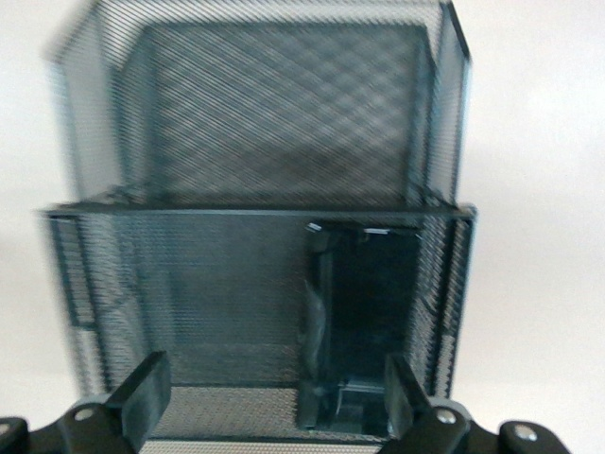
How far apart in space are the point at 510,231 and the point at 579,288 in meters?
0.104

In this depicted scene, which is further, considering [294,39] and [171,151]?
[171,151]

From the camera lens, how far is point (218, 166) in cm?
35.2

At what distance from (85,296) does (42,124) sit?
0.667 feet

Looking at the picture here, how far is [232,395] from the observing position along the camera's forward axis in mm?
335

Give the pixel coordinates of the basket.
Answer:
(256, 215)

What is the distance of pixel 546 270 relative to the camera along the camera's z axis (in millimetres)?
381

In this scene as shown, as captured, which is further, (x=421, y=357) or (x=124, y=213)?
(x=421, y=357)

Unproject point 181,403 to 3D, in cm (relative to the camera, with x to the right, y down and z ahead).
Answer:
(-11.0, 15.5, 32.2)

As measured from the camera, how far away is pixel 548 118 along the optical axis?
1.112ft

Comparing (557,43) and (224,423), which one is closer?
(224,423)

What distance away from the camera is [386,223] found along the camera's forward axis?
22.8 centimetres

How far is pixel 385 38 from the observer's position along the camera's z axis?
0.318m

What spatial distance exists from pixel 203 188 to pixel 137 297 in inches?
4.69

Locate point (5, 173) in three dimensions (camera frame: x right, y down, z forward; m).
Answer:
(-0.296, -0.054, 0.358)

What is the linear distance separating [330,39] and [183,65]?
133 mm

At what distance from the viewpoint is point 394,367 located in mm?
134

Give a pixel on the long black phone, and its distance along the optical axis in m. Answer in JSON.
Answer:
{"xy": [369, 293], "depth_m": 0.235}

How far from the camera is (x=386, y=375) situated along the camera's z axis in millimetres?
143
